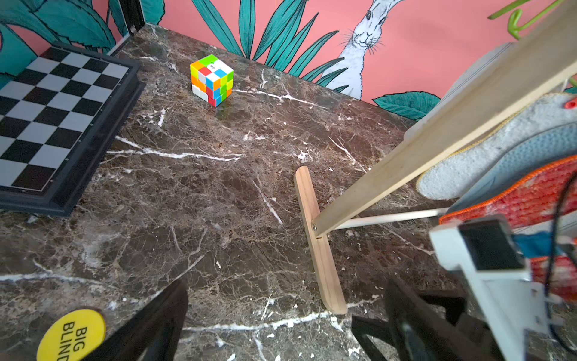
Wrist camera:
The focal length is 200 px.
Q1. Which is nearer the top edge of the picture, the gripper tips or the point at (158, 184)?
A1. The point at (158, 184) is nearer the top of the picture than the gripper tips.

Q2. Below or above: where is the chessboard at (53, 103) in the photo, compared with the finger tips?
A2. The chessboard at (53, 103) appears above the finger tips in the photo.

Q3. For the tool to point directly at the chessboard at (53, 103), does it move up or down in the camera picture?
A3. Direction: up.

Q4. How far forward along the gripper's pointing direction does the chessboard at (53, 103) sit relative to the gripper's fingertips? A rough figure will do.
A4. Approximately 9 inches.

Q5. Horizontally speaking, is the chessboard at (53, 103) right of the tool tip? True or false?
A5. false

